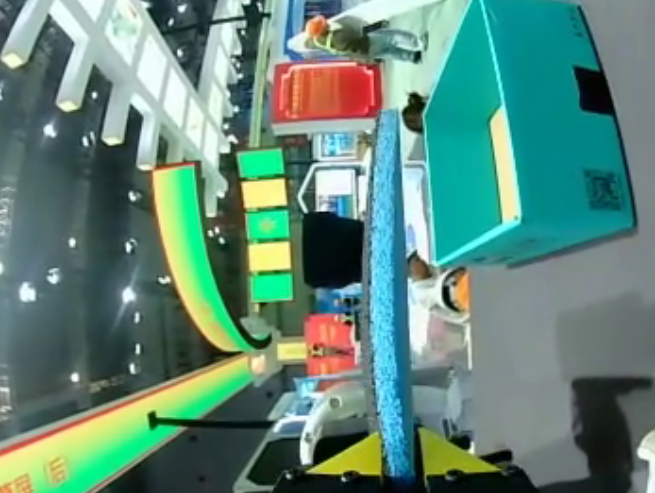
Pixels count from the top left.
I want to know how far the insole @ 389,271 is from the camera. Tell me briefly.
0.1 meters, roughly.

Where along the depth axis is the teal shoebox @ 518,136, counting from the camera? Tell me briefly.
Its depth is about 0.3 meters.

What's nearer the camera in this picture, pixel 465,19 or pixel 201,250? Tell me briefly.
Pixel 465,19.

